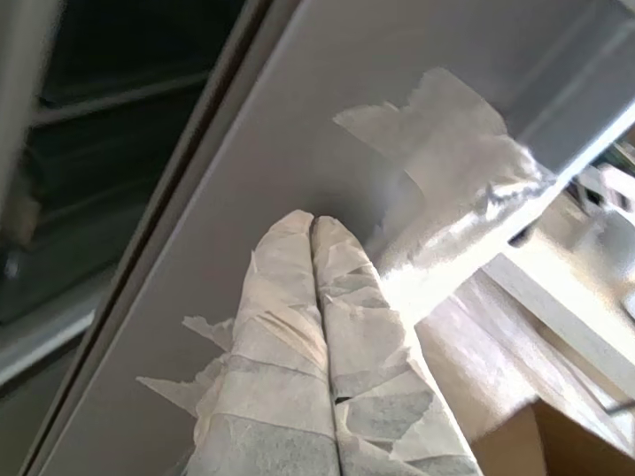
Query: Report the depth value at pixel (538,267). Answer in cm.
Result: Somewhere near 77.1 cm.
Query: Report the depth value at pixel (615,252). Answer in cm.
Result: Somewhere near 86.4 cm.
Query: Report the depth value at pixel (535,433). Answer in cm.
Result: Somewhere near 118.2 cm.
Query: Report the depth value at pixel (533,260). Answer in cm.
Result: Somewhere near 77.2 cm.
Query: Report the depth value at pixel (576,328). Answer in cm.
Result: Somewhere near 74.2 cm.
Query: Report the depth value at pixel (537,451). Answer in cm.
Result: Somewhere near 116.5 cm.
